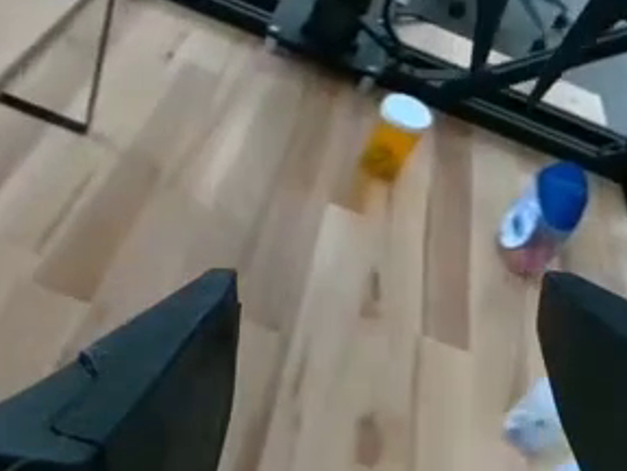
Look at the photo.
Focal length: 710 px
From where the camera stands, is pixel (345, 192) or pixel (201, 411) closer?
pixel (201, 411)
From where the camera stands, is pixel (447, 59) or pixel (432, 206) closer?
pixel (432, 206)
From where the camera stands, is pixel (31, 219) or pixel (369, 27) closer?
pixel (31, 219)
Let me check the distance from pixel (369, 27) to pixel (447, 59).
124 millimetres
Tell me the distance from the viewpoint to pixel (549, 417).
500 millimetres
